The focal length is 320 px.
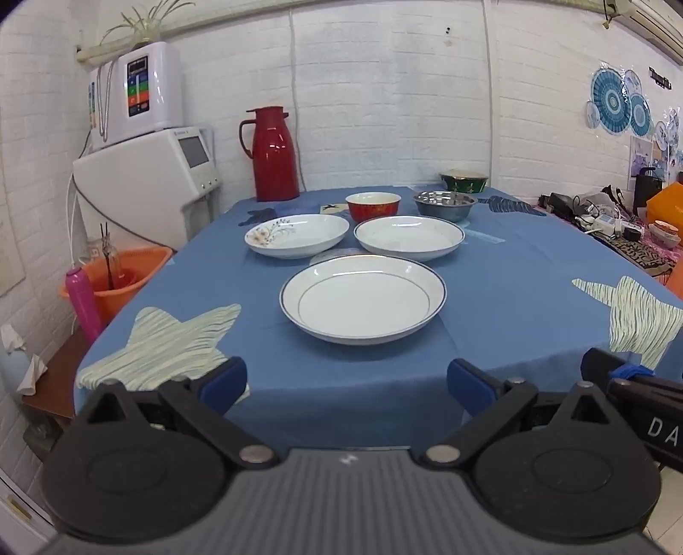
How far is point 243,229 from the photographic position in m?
0.668

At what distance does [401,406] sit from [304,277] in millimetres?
196

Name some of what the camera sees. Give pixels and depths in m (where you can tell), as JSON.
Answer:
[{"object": "red bowl", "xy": [372, 206], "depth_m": 0.571}, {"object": "orange basin", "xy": [124, 277], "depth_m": 0.711}, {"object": "green bowl", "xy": [464, 181], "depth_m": 0.891}, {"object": "red thermos jug", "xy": [273, 156], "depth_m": 0.869}, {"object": "gold-rimmed plate", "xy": [409, 237], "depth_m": 0.533}, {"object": "steel bowl", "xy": [444, 205]}]

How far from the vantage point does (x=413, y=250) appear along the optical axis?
0.488 m

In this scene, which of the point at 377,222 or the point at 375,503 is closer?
the point at 375,503

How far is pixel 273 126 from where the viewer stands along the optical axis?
84.3cm

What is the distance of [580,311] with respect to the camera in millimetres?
318

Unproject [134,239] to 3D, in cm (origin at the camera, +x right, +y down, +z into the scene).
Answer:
(-66.5, -13.6, 80.2)

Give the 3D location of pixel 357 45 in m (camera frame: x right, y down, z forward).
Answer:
(0.020, -0.771, 0.815)

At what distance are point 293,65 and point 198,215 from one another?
0.578 m

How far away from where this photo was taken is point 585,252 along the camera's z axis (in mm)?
474

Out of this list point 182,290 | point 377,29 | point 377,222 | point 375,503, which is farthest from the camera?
point 377,29

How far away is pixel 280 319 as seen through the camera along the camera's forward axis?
0.345 metres

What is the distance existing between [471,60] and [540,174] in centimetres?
51.7

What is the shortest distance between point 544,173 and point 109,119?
154.2 centimetres

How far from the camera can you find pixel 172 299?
39.7cm

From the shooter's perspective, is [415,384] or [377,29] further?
[377,29]

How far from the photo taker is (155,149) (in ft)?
2.272
